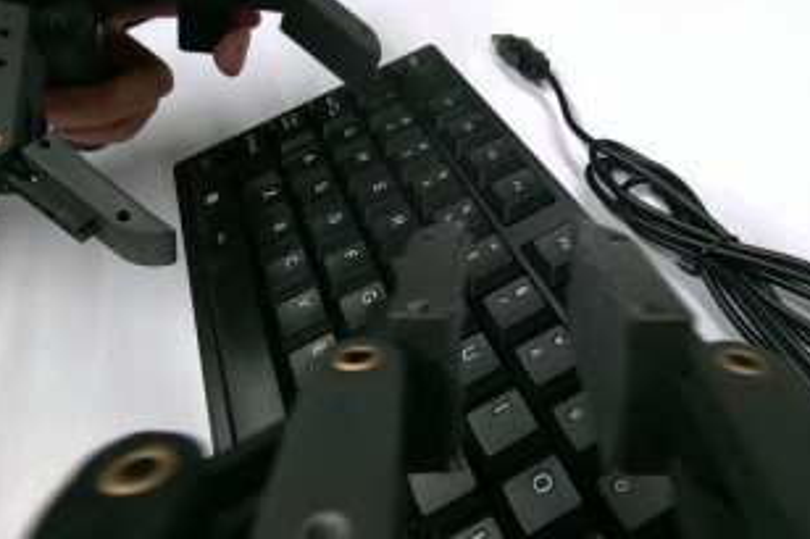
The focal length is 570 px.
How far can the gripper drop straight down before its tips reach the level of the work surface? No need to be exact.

around 7 centimetres

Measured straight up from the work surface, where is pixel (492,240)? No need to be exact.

around 2 centimetres

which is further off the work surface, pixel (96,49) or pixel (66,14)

pixel (66,14)

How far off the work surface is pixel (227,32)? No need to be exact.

around 6 centimetres

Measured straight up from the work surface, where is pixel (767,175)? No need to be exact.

around 0 centimetres

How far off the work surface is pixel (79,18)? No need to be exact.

around 9 centimetres

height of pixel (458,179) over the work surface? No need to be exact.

around 2 centimetres

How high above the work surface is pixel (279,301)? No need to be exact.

around 2 centimetres

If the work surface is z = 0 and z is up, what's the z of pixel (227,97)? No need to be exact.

around 0 centimetres

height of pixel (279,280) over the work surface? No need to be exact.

around 2 centimetres

